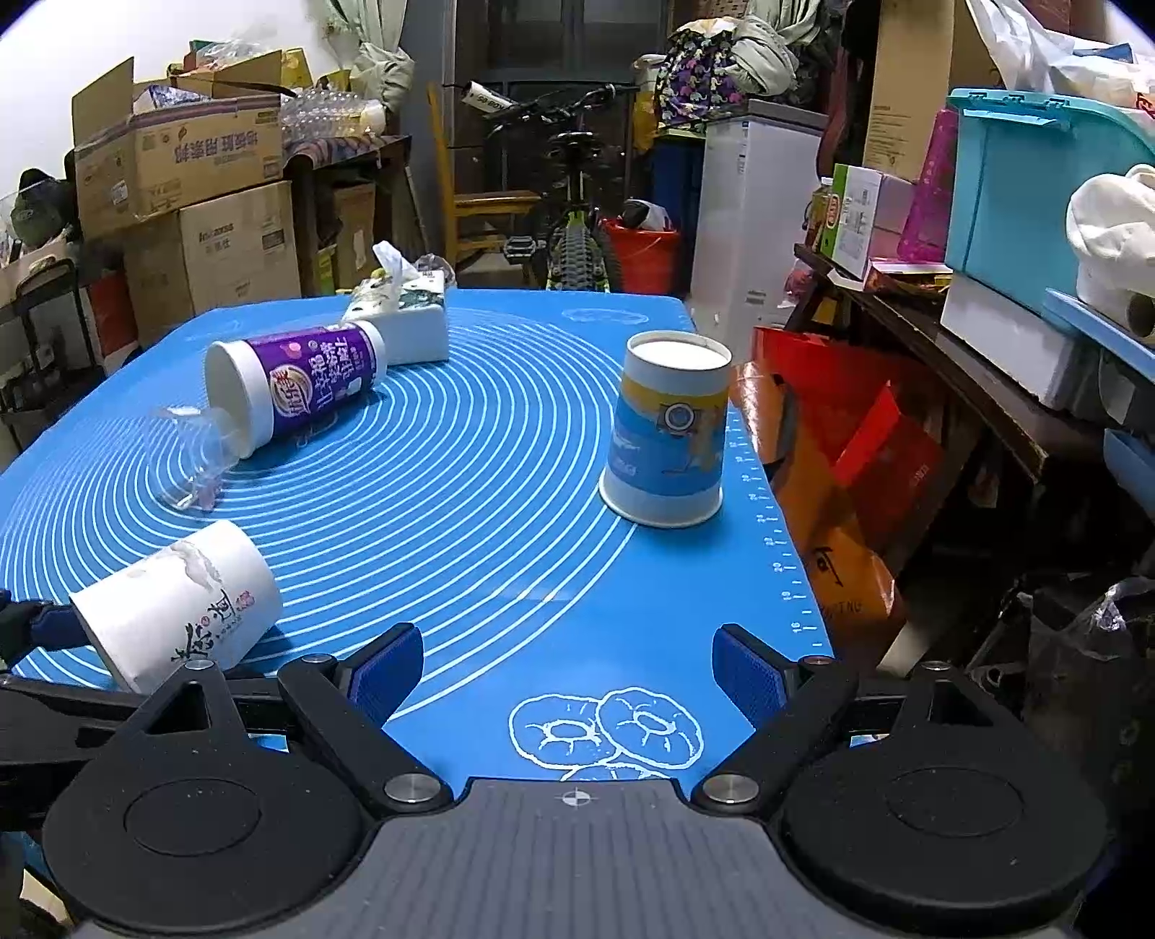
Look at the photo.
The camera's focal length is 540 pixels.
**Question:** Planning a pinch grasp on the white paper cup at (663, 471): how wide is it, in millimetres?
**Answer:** 54 mm.

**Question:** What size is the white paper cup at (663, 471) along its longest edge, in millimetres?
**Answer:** 99 mm.

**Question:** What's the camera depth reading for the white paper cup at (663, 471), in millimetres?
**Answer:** 256 mm.

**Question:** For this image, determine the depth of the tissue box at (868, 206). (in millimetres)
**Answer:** 725 mm.

